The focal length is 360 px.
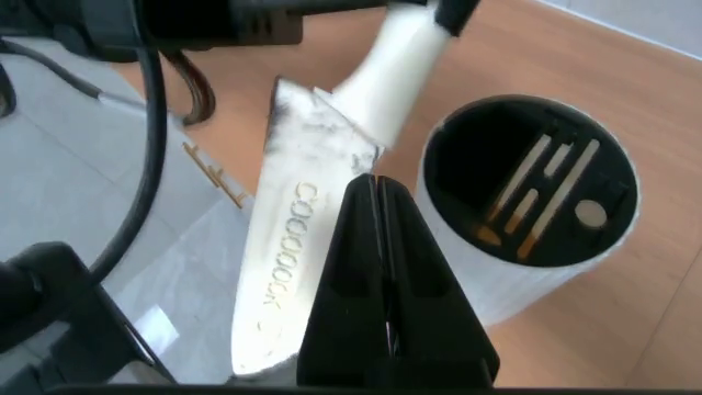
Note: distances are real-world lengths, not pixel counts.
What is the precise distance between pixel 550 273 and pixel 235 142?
0.51m

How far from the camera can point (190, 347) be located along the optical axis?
1260 mm

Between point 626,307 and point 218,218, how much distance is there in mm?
1350

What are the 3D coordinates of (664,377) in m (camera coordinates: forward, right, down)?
(0.353, 0.315, 0.181)

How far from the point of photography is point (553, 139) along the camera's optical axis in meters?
0.27

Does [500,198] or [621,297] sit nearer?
[500,198]

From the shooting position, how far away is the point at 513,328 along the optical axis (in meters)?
0.39

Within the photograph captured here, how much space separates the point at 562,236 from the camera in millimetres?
239

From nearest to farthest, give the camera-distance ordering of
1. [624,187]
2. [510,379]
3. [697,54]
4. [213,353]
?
[624,187] → [510,379] → [697,54] → [213,353]

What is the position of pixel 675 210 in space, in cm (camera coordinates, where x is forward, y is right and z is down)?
(44.4, 41.1, 1.6)

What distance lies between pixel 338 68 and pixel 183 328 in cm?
112.0

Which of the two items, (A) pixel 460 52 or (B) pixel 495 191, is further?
(A) pixel 460 52

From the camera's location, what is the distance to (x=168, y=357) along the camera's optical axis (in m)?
1.26

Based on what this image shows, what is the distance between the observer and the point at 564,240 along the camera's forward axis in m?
0.24

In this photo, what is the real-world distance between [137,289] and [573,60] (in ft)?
5.14

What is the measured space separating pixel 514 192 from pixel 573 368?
0.774 ft

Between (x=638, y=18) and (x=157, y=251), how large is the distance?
62.93 inches

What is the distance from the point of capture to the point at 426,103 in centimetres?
58.7

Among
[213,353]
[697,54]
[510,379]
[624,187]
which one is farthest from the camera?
[213,353]

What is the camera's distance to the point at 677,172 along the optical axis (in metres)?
0.47

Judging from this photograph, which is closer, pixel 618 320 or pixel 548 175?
pixel 548 175

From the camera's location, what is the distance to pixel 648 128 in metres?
0.51

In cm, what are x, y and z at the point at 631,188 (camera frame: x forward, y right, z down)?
(23.9, 19.1, -0.6)
